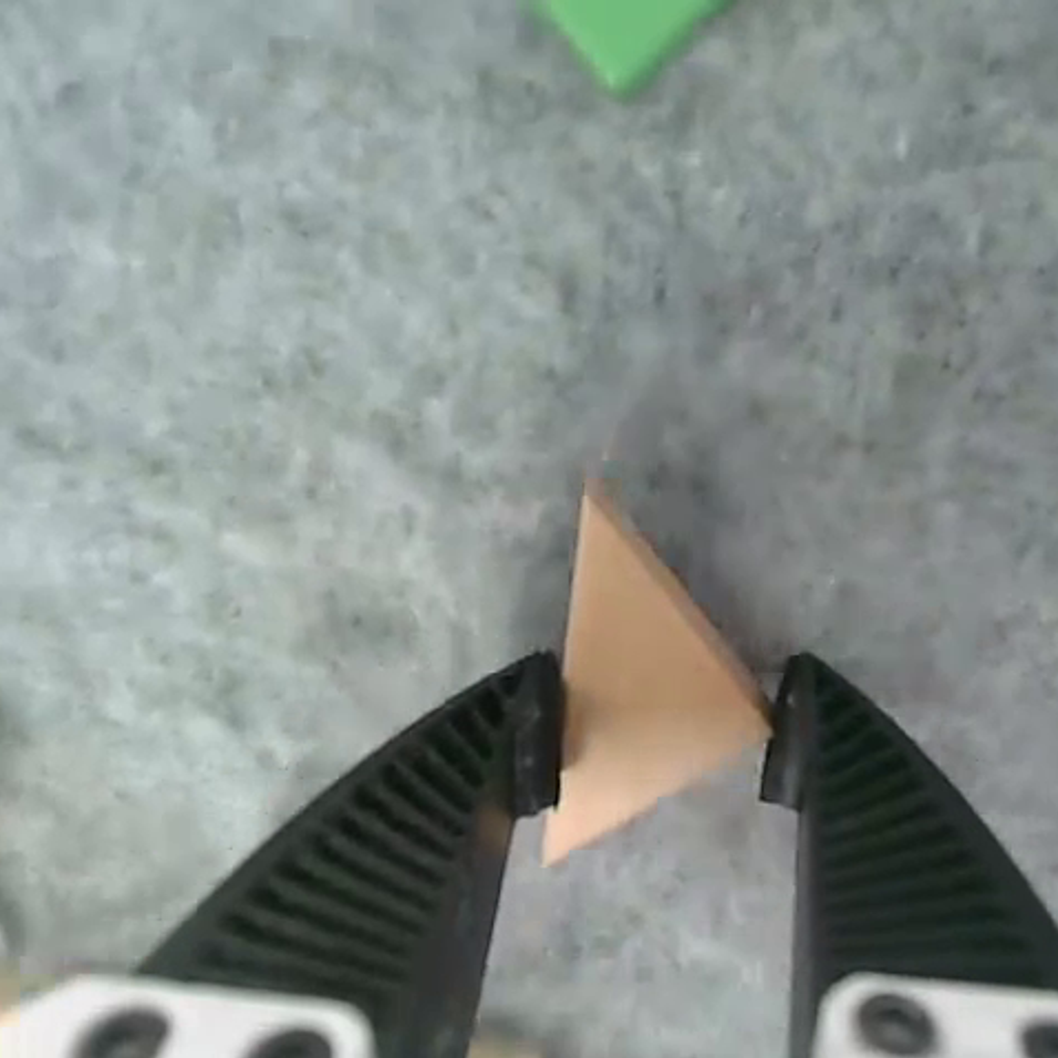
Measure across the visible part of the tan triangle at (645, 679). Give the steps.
Actual size ~ 2.3 cm
Opposite edges: (563, 671), (762, 692)
Size in the image = sqrt((762 - 563)**2 + (692 - 671)**2) = 200 px
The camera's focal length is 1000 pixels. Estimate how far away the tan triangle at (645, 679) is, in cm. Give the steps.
Distance = focal length * actual size / size in the image = 1000 * 2.3 / 200 = 11.5 cm
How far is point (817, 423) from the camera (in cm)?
11.4
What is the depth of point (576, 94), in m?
0.10
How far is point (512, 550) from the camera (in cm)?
12.0
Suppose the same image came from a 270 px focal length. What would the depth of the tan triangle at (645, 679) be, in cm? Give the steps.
Distance = focal length * actual size / size in the image = 270 * 2.3 / 200 = 3.1 cm
